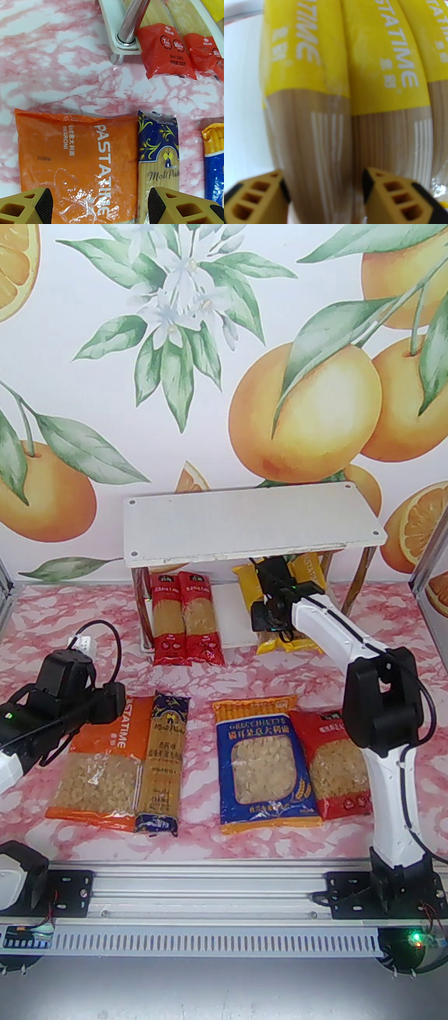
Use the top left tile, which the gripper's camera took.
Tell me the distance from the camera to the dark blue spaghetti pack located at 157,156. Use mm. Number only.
229

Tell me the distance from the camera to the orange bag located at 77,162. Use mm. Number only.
204

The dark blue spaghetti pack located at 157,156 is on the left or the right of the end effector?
right

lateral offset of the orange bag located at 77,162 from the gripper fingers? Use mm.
16 left

